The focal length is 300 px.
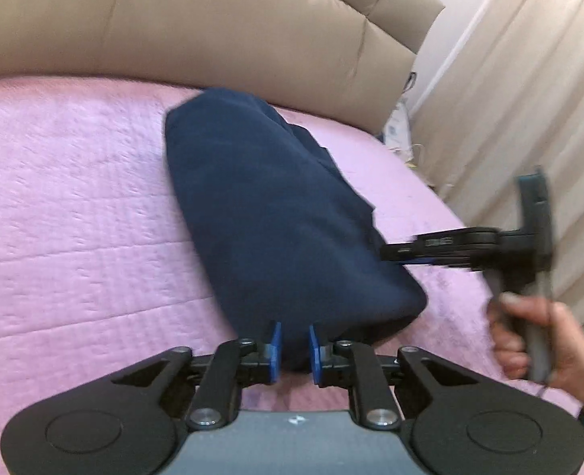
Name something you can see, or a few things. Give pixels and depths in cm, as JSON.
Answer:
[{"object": "beige padded headboard", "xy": [200, 31], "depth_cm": 47.7}, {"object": "pink quilted bedspread", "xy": [75, 221], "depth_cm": 22.6}]

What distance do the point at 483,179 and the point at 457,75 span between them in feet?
1.907

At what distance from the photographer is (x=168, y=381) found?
2.75 inches

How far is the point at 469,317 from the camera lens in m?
0.428

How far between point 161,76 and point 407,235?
0.564m

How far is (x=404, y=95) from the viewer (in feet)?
4.558

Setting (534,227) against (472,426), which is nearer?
(472,426)

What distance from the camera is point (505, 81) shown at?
1023 millimetres

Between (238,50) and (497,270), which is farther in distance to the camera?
(238,50)

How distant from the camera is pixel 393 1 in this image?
2.305ft

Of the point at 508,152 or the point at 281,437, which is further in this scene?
the point at 508,152

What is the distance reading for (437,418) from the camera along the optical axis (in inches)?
2.06

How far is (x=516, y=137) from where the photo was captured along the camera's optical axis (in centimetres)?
101.2

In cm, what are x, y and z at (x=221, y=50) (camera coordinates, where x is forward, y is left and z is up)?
(53.5, 14.9, 39.3)

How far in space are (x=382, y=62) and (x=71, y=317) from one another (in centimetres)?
100.9

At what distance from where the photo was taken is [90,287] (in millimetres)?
195

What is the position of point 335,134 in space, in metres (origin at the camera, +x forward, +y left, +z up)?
(0.760, -0.113, 0.272)

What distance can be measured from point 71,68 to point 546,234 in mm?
686
